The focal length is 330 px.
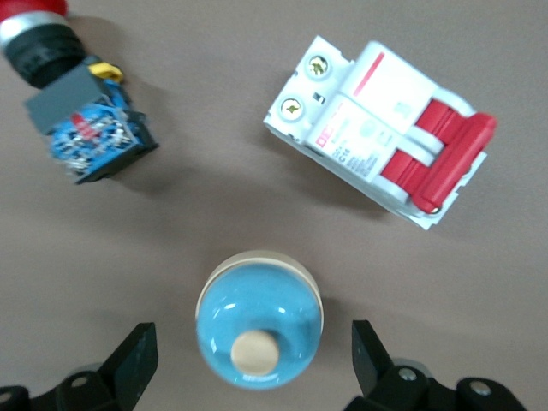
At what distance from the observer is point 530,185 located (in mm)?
165

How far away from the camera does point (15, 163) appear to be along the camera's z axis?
0.166 meters

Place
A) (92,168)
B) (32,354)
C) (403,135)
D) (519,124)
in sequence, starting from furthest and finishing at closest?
(32,354)
(519,124)
(92,168)
(403,135)

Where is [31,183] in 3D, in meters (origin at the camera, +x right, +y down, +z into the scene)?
(-0.125, -0.012, 0.167)

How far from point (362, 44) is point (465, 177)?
83mm

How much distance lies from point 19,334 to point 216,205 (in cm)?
13.1

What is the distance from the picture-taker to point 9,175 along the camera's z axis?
0.167 m

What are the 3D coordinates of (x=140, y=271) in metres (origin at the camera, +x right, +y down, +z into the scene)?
(-0.071, 0.034, 0.173)

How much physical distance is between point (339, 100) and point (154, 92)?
103mm

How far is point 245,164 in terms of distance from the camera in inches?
6.48

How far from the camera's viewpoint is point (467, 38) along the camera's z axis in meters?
0.155

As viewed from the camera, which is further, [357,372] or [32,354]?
[32,354]

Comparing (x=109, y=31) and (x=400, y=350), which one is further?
(x=400, y=350)

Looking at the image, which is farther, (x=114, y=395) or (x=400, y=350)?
(x=400, y=350)

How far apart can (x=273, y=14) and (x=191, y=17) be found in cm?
3.9

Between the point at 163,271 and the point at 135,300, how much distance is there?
0.87 inches

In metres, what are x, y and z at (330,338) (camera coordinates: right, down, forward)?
(0.030, 0.071, 0.178)

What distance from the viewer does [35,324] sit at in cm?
17.8

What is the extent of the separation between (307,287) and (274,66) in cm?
10.6

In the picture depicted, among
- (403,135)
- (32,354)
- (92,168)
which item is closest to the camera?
(403,135)

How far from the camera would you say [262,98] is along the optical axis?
160 mm

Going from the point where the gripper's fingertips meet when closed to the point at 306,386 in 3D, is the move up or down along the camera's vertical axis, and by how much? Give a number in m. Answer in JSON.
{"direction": "down", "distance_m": 0.040}

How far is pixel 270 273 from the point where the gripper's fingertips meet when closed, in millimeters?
34

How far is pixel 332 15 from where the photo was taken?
6.09 inches

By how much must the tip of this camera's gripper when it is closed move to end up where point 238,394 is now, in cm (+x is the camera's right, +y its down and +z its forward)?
(-1.0, 4.5, 1.9)

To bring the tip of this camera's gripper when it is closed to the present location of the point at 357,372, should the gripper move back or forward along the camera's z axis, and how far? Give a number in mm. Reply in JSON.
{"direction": "back", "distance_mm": 24}

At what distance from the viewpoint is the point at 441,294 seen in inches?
6.82
